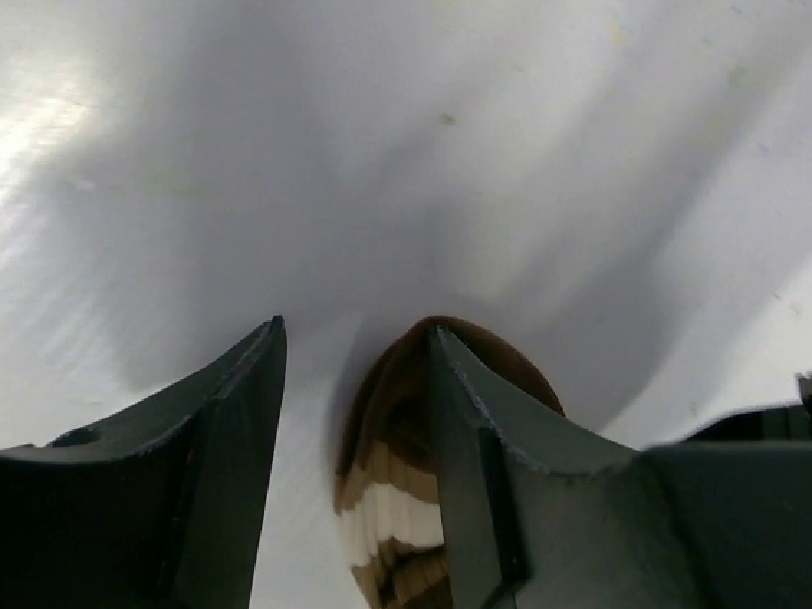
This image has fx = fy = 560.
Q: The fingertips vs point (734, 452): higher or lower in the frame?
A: higher
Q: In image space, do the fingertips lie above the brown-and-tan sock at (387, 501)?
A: yes
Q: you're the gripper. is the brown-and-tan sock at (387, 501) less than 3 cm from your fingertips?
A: no
